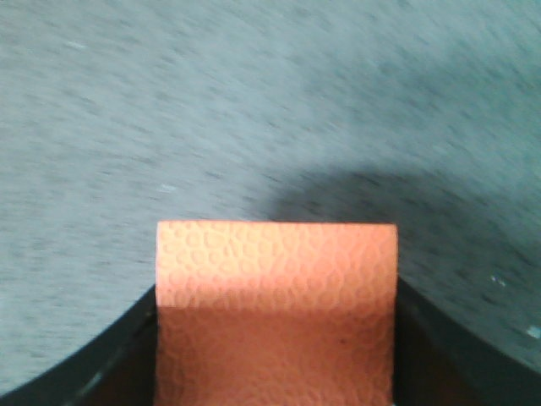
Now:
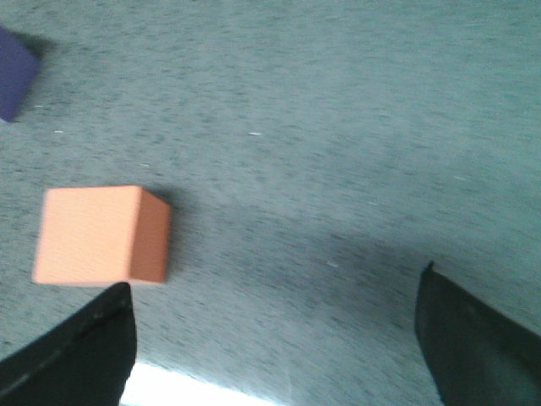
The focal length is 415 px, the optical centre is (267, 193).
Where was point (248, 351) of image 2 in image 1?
hidden
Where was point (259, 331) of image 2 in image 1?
hidden
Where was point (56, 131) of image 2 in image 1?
out of view
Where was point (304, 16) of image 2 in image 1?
out of view
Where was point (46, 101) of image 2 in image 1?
out of view
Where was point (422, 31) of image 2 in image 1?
out of view
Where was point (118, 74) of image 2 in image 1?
out of view
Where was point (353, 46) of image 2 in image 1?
out of view
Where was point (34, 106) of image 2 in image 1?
out of view
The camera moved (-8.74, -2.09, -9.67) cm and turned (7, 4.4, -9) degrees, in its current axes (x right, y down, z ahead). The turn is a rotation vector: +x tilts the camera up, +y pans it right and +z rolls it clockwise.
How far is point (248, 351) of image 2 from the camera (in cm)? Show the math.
Same point in image 1: hidden, so can't triangulate
Estimated depth ≈ 29.0 cm
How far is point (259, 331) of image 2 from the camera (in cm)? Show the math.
Same point in image 1: hidden, so can't triangulate
Estimated depth ≈ 29.2 cm
